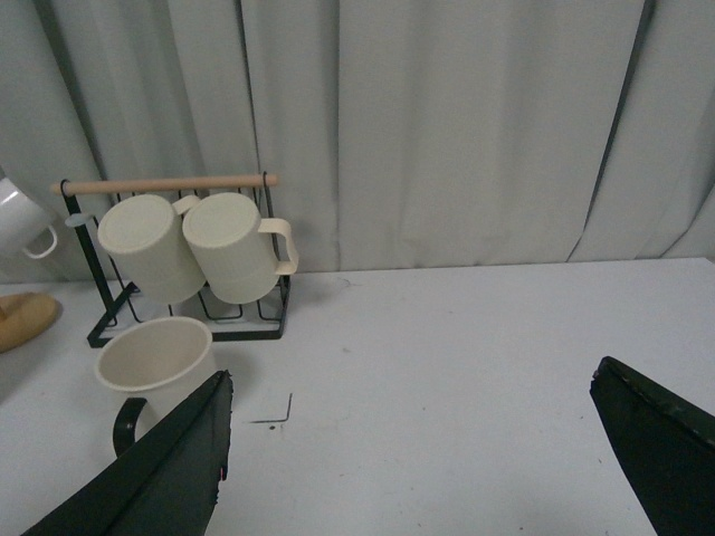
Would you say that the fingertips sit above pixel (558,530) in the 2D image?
yes

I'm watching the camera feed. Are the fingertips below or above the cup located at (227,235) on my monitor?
below

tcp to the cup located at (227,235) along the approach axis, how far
0.310 m

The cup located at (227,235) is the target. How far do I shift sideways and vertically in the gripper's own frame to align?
left 0.134 m; down 0.111 m

